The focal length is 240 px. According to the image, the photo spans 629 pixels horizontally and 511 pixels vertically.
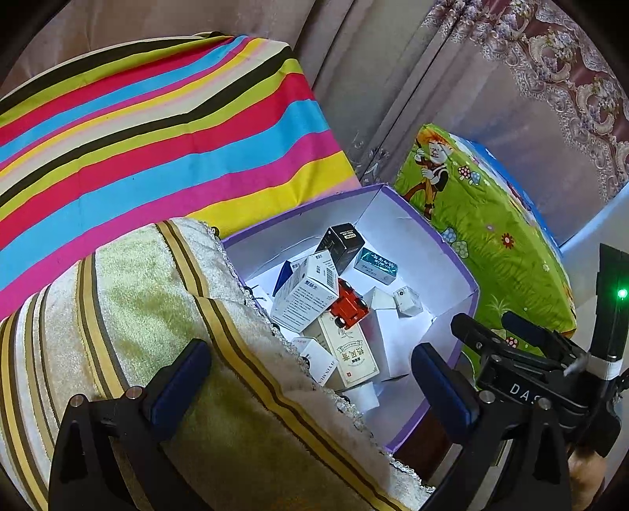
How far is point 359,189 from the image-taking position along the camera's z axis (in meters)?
0.32

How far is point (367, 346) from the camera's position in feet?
0.88

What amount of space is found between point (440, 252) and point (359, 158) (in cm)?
80.3

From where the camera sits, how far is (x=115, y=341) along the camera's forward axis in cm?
7.9

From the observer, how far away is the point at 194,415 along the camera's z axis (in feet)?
0.25

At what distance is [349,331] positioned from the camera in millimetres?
270

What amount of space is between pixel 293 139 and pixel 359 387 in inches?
12.88

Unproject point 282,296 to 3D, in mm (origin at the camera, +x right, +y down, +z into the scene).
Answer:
(-30, 26, 259)

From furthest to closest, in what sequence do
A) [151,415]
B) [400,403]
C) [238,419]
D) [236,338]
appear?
[400,403]
[236,338]
[238,419]
[151,415]

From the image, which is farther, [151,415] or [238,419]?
[238,419]

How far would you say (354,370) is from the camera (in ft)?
0.81

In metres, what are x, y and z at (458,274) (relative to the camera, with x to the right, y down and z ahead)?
(0.239, 0.005, 0.339)

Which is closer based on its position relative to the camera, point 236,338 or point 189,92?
point 236,338

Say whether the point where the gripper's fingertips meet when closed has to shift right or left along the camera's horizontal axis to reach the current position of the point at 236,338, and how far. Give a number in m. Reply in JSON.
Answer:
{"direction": "left", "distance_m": 0.035}

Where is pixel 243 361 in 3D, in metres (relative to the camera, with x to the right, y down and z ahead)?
(-0.031, 0.041, 0.102)

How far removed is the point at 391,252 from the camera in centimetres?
41.8

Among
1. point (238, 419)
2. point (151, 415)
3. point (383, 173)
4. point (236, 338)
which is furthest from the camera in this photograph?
point (383, 173)

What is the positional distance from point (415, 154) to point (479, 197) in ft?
0.66

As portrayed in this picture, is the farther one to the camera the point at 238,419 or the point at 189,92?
the point at 189,92

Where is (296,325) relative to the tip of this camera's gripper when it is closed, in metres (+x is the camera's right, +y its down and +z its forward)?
(-0.015, 0.024, 0.131)

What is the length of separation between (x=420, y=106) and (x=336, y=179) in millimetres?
746

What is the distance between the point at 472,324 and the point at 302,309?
0.16 meters

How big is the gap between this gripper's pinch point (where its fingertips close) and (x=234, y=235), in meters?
0.12

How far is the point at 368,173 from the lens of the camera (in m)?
1.02

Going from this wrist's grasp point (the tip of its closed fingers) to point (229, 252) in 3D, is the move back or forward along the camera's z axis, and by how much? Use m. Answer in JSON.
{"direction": "forward", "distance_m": 0.090}

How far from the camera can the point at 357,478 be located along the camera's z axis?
0.08m

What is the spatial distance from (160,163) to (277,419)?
0.30 meters
